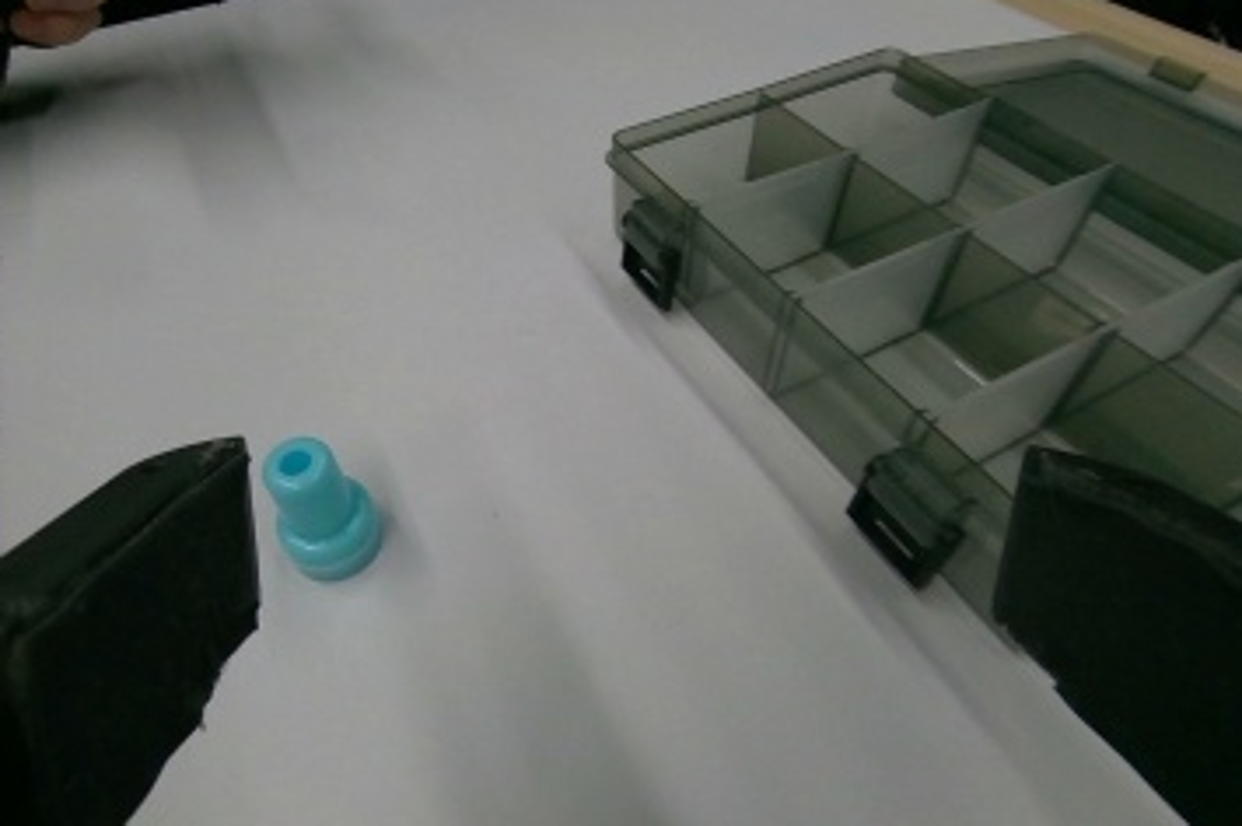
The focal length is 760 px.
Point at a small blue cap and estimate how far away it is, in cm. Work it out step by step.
Position in the image: (323, 505)
Edges: (293, 438), (347, 575)
Size in pixels = sqrt((347 - 293)^2 + (575 - 438)^2) = 147 px
Real size: about 4.0 cm
Depth = focal length * real size / size in pixels = 760 * 4.0 / 147 = 20.7 cm
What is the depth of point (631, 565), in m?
0.204
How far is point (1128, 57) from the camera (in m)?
0.341
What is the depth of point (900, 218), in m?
0.242
